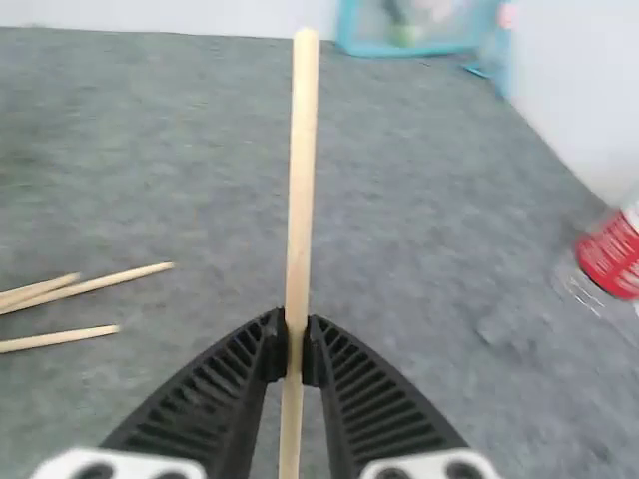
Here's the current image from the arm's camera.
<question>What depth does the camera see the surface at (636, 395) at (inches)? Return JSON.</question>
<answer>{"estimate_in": 12.0}</answer>
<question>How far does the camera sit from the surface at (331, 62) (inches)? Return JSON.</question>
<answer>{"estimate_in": 18.3}</answer>
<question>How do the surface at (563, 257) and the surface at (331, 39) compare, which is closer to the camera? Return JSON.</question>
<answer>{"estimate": "surface at (563, 257)"}</answer>
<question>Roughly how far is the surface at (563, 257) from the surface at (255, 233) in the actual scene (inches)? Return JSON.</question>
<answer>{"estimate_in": 9.7}</answer>
